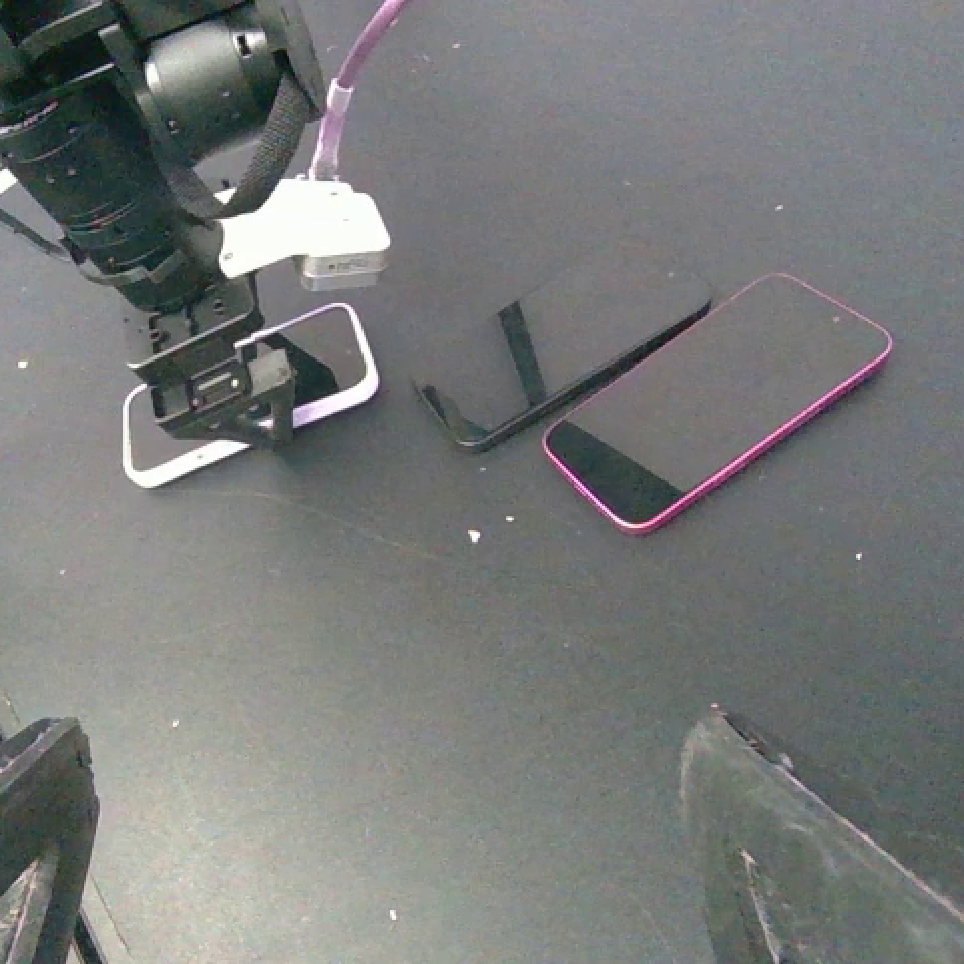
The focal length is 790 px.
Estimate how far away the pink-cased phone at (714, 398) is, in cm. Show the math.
Real size ≈ 14.9 cm
Edge pixels: (582, 493), (845, 306)
Apparent size = √((845 − 582)² + (493 − 306)²) = 323 px
Distance from the camera = focal length × real size / apparent size = 790 × 14.9 / 323 = 36.4 cm
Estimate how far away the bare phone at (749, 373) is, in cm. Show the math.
Real size ≈ 14.8 cm
Edge pixels: (583, 492), (844, 306)
Apparent size = √((844 − 583)² + (492 − 306)²) = 320 px
Distance from the camera = focal length × real size / apparent size = 790 × 14.8 / 320 = 36.5 cm
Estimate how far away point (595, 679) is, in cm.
31.0
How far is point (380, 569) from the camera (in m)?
0.37
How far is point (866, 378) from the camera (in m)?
0.34
